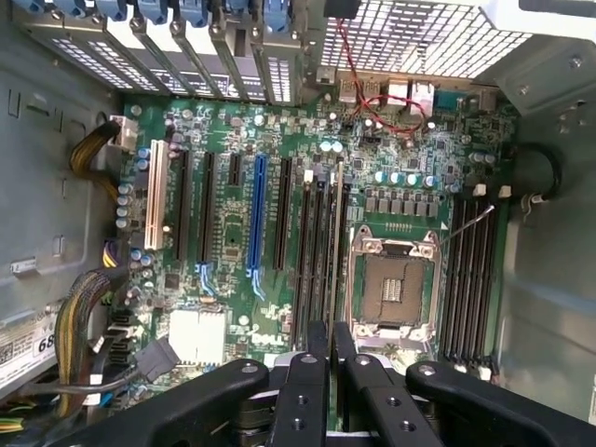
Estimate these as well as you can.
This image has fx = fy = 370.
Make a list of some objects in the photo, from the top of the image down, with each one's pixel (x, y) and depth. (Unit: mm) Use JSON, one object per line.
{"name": "red wire", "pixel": [364, 103], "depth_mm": 261}
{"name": "yellow black cable bundle", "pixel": [85, 151], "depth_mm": 227}
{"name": "green motherboard", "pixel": [243, 225], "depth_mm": 299}
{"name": "yellow black cable bundle", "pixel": [72, 323], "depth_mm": 217}
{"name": "black cable connector", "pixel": [155, 359], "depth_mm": 239}

